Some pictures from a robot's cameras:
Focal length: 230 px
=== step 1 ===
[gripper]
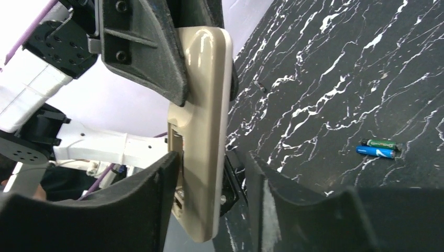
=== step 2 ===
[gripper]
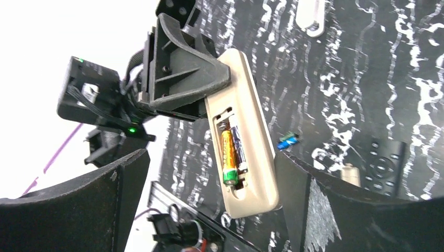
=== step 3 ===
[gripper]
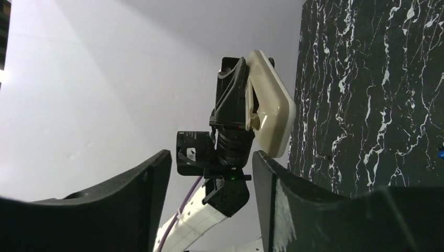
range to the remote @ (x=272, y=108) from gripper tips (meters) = 0.05
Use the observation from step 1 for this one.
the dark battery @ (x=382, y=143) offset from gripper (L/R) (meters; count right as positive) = 0.21
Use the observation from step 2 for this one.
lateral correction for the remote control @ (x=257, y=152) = right
